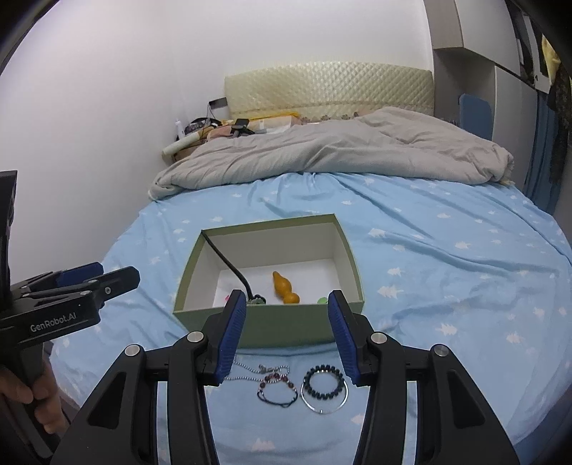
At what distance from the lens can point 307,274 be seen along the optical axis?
16.08 inches

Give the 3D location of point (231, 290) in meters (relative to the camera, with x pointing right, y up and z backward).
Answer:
(-0.101, -0.098, -0.402)

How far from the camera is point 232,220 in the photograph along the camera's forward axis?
58.7 centimetres

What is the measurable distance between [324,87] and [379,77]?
1.501ft

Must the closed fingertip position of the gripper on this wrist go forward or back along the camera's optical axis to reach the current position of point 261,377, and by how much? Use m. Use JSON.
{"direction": "forward", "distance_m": 0.137}

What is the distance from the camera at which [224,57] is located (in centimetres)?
134.8

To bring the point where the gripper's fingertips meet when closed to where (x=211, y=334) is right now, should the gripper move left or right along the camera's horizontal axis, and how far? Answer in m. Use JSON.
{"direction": "left", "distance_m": 0.029}

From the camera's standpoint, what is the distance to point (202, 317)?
0.254 m

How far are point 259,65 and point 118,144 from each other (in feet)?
4.090

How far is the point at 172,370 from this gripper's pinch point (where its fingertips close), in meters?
0.084

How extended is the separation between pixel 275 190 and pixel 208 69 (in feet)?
5.415

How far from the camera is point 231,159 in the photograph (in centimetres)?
79.8

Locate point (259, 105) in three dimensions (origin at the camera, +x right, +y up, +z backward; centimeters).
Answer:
(-20.7, 108.0, -155.1)

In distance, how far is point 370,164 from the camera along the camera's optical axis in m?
0.670

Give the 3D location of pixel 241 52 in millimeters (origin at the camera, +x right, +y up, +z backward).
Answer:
(-361, 1552, -1314)

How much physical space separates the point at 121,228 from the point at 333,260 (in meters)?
1.264

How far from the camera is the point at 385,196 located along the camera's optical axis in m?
0.576

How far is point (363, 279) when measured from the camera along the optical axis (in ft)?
1.243

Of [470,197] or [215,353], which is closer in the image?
[215,353]

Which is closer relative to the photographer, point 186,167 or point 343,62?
point 186,167

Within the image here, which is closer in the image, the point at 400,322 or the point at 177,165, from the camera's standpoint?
the point at 400,322

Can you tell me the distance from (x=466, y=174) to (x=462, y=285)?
21.56 inches

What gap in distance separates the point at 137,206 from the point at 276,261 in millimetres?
1253

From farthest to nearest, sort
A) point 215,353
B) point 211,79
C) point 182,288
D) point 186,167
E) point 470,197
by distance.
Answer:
point 211,79
point 186,167
point 470,197
point 182,288
point 215,353

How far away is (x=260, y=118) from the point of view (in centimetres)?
149.3

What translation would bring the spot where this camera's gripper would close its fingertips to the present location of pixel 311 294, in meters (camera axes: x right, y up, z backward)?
(0.047, -0.062, -0.245)

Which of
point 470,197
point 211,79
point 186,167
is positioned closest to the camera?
point 470,197
